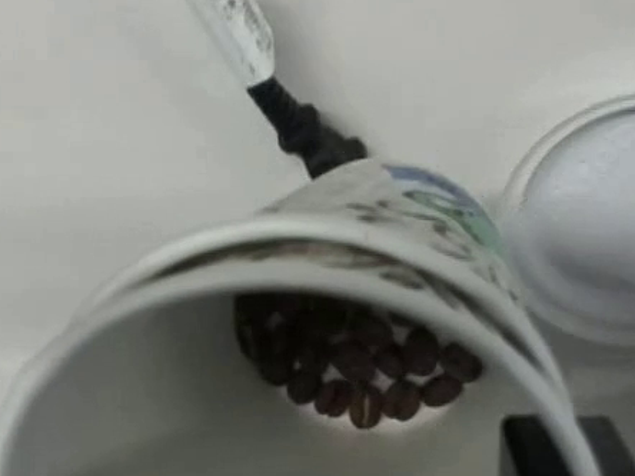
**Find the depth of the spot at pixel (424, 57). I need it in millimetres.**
~303 millimetres

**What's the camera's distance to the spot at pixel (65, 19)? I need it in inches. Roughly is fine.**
~12 inches

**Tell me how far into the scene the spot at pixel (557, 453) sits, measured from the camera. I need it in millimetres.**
~147 millimetres

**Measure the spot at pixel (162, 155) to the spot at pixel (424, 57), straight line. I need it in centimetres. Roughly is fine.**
~9 centimetres

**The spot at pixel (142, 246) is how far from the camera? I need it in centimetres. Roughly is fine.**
~36 centimetres

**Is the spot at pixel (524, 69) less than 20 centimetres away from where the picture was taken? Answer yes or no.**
no

